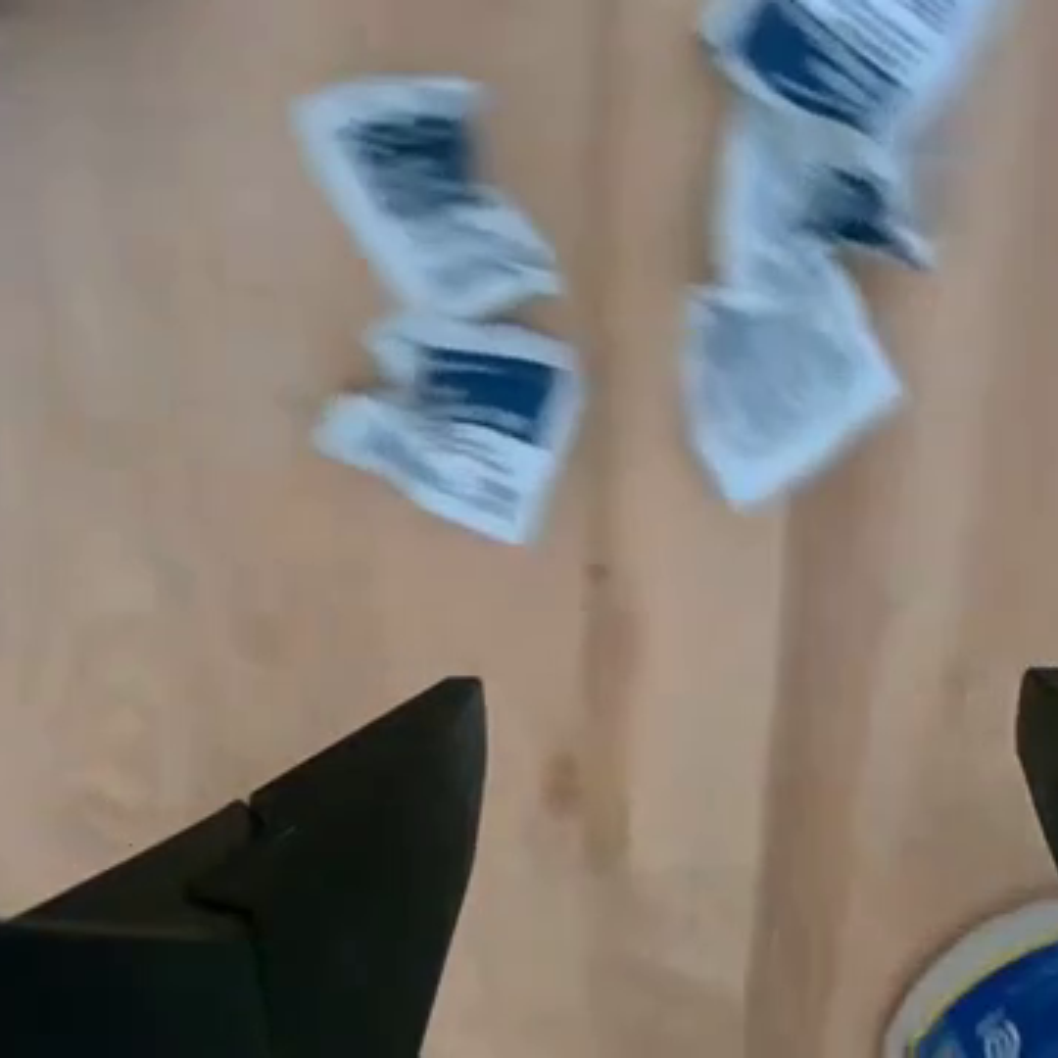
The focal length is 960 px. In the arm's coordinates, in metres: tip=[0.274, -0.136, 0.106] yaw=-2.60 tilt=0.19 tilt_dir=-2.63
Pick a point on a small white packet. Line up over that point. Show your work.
Small white packet: at (462, 260)
Spot straight below the gripper: (612, 460)
Error right in the image ~ -0.028 m
Error up in the image ~ 0.043 m
Image right, in the arm's axes = (cos(yaw), sin(yaw)) = (cos(-2.60), sin(-2.60)) = (-0.857, -0.516)
Image up, in the arm's axes = (-sin(yaw), cos(yaw)) = (0.516, -0.857)
Move = error right * image right + error up * image up = -0.028 * (-0.857, -0.516) + 0.043 * (0.516, -0.857) = (0.046, -0.022) m
Target = tip + move = (0.274, -0.136) + (0.046, -0.022) = (0.320, -0.158) m
Length of the move = sqrt(0.046**2 + (-0.022)**2) = 0.051 m
Lined up before the move (within 0.02 m)? 0.051 >= 0.02, so no
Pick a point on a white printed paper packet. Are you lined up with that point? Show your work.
White printed paper packet: at (789, 377)
Spot straight below the gripper: (612, 460)
Error right in the image ~ 0.038 m
Error up in the image ~ 0.017 m
Image right, in the arm's axes = (cos(yaw), sin(yaw)) = (cos(-2.60), sin(-2.60)) = (-0.857, -0.516)
Image up, in the arm's axes = (-sin(yaw), cos(yaw)) = (0.516, -0.857)
Move = error right * image right + error up * image up = 0.038 * (-0.857, -0.516) + 0.017 * (0.516, -0.857) = (-0.024, -0.034) m
Target = tip + move = (0.274, -0.136) + (-0.024, -0.034) = (0.250, -0.170) m
Length of the move = sqrt((-0.024)**2 + (-0.034)**2) = 0.042 m
Lined up (within 0.02 m)? 0.042 >= 0.02, so no
